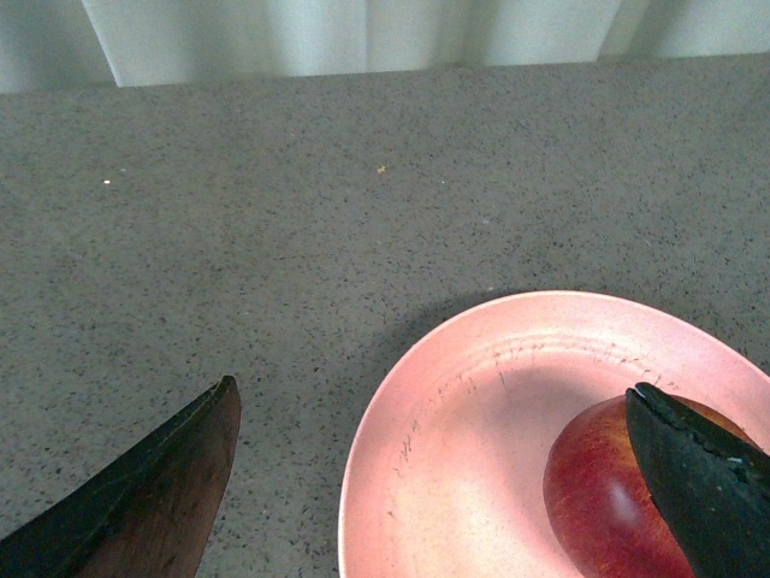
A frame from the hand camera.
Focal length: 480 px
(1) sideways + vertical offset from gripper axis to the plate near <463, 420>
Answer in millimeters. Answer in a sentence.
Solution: The alignment correction needed for the plate near <463, 420> in the gripper's own frame is 31 mm to the right and 105 mm down.
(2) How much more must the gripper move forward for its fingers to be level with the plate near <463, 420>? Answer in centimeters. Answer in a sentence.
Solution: For the fingertips to be even with the plate near <463, 420>, the arm must advance 9.9 cm.
